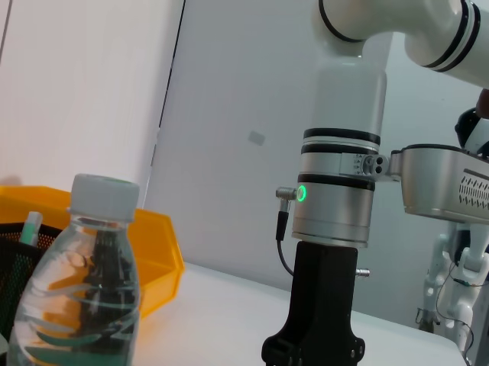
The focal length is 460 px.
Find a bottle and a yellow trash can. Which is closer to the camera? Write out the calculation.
Bottle: pixel (84, 281), depth ≈ 21.2 cm
Yellow trash can: pixel (162, 245), depth ≈ 57.6 cm
Depths: 21.2 < 57.6
Closer to the camera: bottle
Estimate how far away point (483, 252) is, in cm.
173.7
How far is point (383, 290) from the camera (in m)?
2.598
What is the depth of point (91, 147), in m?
0.748
